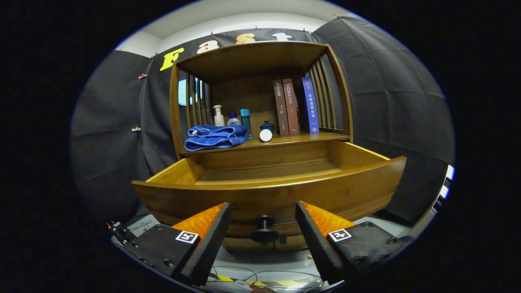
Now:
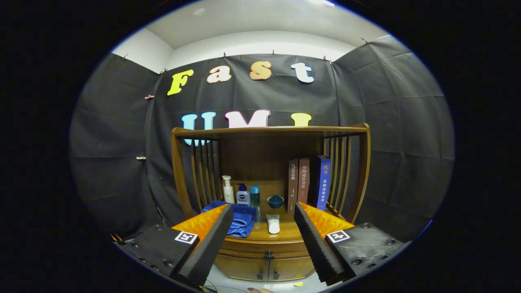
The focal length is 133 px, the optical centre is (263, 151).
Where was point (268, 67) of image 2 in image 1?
[252, 37]
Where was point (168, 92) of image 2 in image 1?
[161, 68]
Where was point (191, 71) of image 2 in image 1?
[181, 49]
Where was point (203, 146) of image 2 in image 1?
[196, 83]
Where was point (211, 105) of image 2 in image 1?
hidden
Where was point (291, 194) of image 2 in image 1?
[280, 111]
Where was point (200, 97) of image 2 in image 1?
hidden
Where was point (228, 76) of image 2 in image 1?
[216, 47]
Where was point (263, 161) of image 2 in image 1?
[251, 96]
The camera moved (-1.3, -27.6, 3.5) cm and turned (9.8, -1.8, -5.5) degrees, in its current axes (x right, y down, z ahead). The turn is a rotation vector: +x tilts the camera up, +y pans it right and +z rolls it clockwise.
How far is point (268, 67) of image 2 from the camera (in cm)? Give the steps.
Same point in image 1: (252, 37)
Lens distortion: too large to triangulate
Depth by eye ≈ 105.2 cm
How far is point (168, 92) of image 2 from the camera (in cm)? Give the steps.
Same point in image 1: (161, 68)
Lens distortion: too large to triangulate
Depth by eye ≈ 97.4 cm
